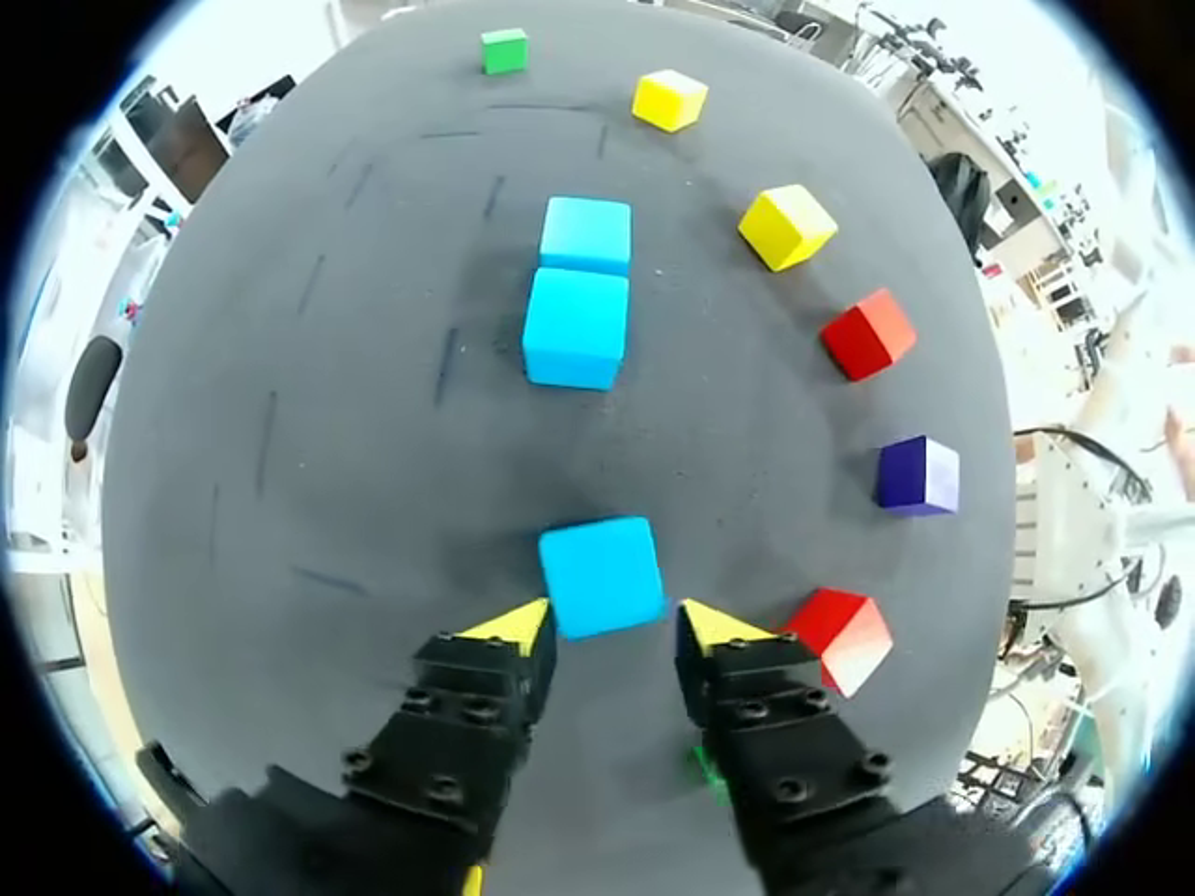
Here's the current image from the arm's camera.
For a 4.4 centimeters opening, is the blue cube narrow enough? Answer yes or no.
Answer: Yes
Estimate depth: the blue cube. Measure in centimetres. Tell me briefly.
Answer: About 10.3 centimeters.
